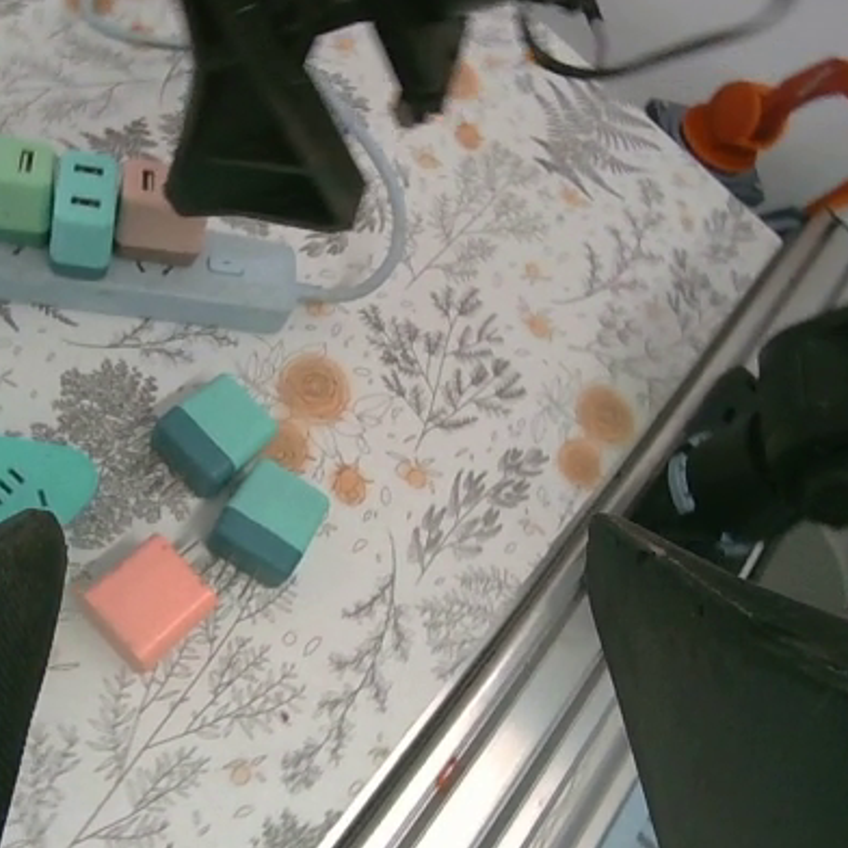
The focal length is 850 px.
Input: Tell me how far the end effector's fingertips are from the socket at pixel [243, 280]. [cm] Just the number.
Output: 29.8
